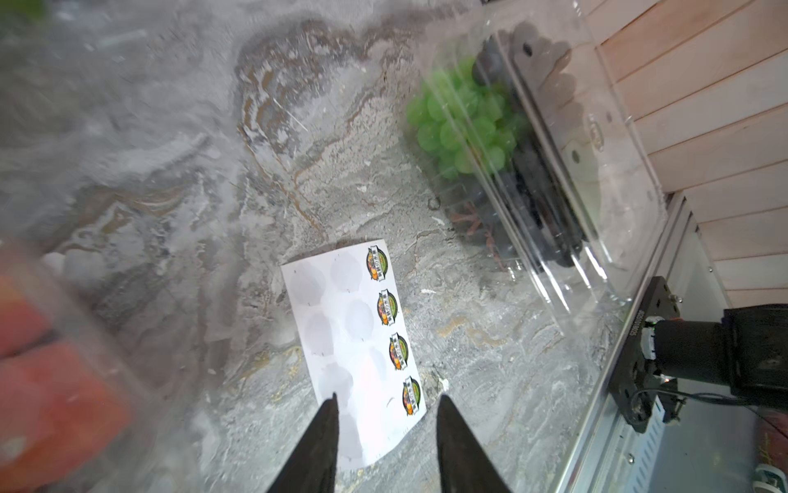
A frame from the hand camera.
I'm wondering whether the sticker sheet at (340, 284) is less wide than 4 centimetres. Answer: No
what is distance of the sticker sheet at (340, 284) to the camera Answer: 0.176 metres
